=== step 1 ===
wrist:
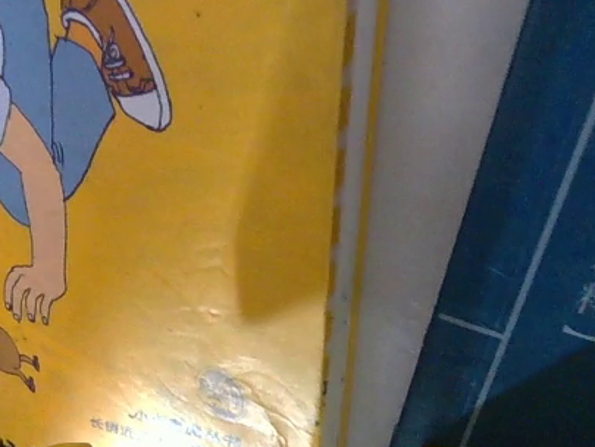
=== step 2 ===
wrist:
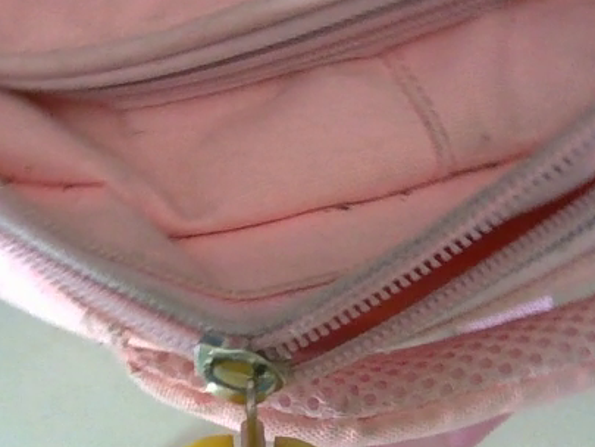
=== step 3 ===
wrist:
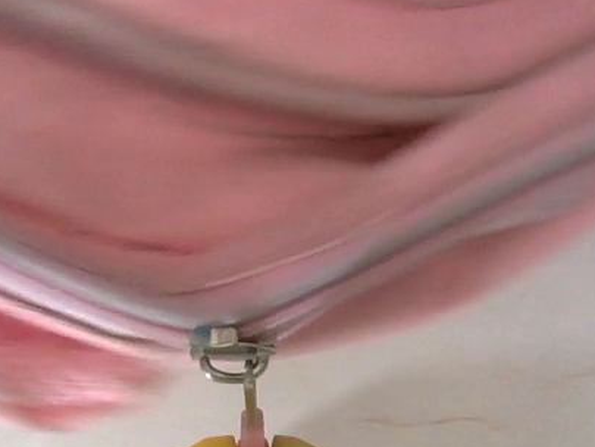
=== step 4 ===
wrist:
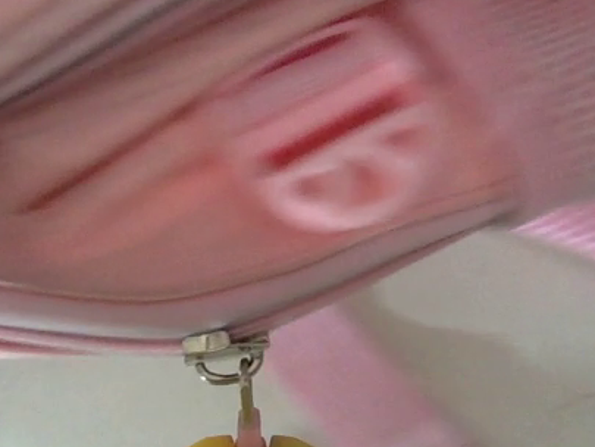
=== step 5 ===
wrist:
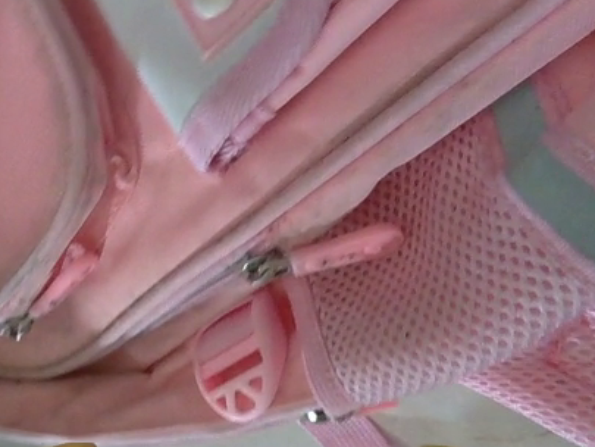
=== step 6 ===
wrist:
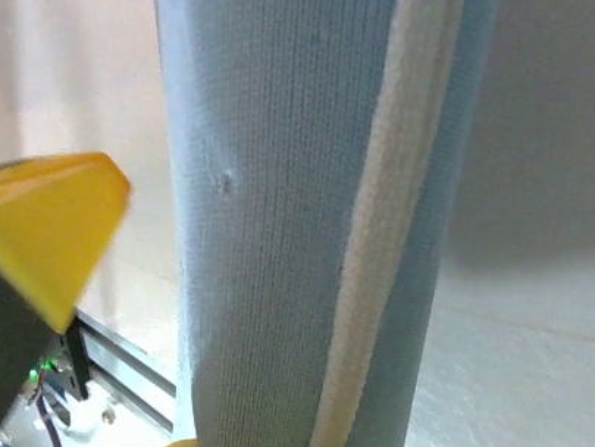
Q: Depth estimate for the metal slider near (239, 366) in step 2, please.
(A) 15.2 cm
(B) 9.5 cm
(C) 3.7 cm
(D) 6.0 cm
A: B
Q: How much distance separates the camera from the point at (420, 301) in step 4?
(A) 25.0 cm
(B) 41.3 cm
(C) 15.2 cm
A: C
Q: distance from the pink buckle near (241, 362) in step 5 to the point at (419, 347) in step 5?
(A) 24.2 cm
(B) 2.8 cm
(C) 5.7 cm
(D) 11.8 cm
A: C
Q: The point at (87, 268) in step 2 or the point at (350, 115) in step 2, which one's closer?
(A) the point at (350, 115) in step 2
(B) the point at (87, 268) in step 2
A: B
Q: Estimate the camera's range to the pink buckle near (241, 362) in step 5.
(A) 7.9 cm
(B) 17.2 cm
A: B
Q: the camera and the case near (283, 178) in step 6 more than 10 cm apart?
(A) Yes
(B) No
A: B
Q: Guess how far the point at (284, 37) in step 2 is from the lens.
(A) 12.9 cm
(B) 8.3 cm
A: A
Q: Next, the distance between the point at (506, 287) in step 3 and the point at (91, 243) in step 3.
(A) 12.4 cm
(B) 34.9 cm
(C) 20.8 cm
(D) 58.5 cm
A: A
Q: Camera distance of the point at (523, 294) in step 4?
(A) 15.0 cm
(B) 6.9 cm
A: A
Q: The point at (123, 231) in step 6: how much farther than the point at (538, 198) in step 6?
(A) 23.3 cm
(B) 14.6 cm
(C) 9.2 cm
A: B
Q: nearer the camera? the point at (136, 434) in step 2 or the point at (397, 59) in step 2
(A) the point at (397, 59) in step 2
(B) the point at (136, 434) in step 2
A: A
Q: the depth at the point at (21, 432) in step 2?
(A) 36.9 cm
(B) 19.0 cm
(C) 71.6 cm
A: B
